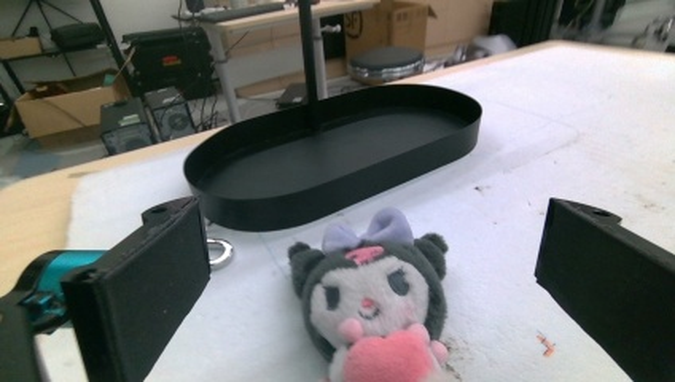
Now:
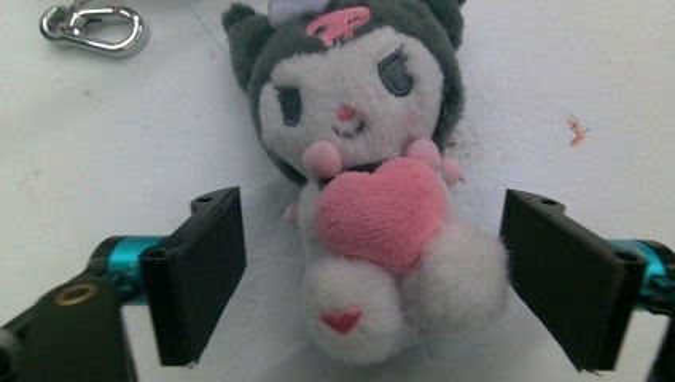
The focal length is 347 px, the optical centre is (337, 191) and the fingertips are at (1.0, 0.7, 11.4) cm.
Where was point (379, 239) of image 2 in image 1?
[386, 375]
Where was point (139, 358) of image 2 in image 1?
out of view
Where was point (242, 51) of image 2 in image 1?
[301, 269]
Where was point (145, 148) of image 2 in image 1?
[211, 334]
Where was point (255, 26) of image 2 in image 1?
[311, 254]
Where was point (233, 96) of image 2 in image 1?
[285, 301]
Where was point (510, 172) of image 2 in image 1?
[498, 374]
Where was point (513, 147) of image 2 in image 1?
[497, 354]
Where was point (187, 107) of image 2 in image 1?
[249, 306]
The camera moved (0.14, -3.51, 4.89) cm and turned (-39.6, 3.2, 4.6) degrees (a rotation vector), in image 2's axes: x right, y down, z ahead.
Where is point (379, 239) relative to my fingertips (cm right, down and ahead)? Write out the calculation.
Same point in image 1: (386, 375)
Lens distortion: small
With the camera's turn undone = (386, 375) rotated by (39.6, -3.2, -4.6) degrees = (366, 116)
Parallax in y = 116 - 239 = -123 px
Pixels from centre = 116 - 191 = -75 px
Depth = (focal length × move down - pixels from centre × move ahead) / parallax = (347 × (-3.51) - (-75) × 4.89) / (-123) = (-1217.97 - (-366.75)) / (-123) = -851.22 / (-123) = 6.9 cm
Right of the camera = (x - centre x) × depth / focal length = (379 - 337) × 6.9 / 347 = 0.8 cm
Down from the camera = (y - centre y) × depth / focal length = (239 - 191) × 6.9 / 347 = 1.0 cm
From the fingertips = (right, down, depth) - fingertips = (0.8, 1.0, 6.9) - (1.0, 0.7, 11.4) = (-0.2, 0.3, -4.5) cm
Would closing now pinch that exact spot? maybe
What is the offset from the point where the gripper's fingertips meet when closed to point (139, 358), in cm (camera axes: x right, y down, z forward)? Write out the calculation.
Same point in image 1: out of view, so can't triangulate
Depth ≈ 11.3 cm
Right of the camera = (x - centre x) × depth / focal length = (139 - 337) × 11.3 / 347 = -6.4 cm
Down from the camera = (y - centre y) × depth / focal length = (358 - 191) × 11.3 / 347 = 5.4 cm
From the fingertips = (right, down, depth) - fingertips = (-6.4, 5.4, 11.3) - (1.0, 0.7, 11.4) = (-7.4, 4.7, -0.1) cm
Would closing now pinch that exact spot? no
